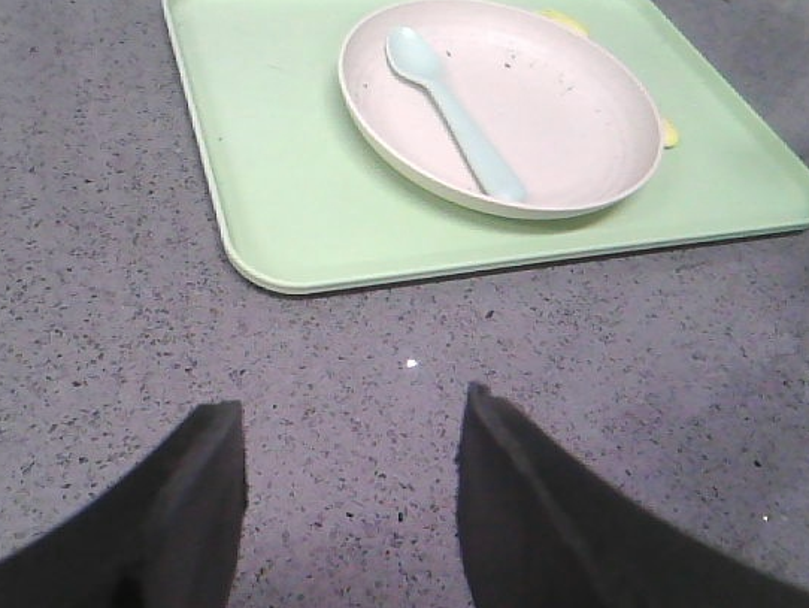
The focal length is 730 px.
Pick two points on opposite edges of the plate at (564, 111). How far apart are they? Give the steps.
True size ~ 19.3 cm
Edges: (339, 61), (660, 157)
Apparent size = sqrt((660 - 339)**2 + (157 - 61)**2) = 335 px
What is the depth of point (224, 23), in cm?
47.8
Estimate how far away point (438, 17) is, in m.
0.497
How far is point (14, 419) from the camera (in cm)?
28.9
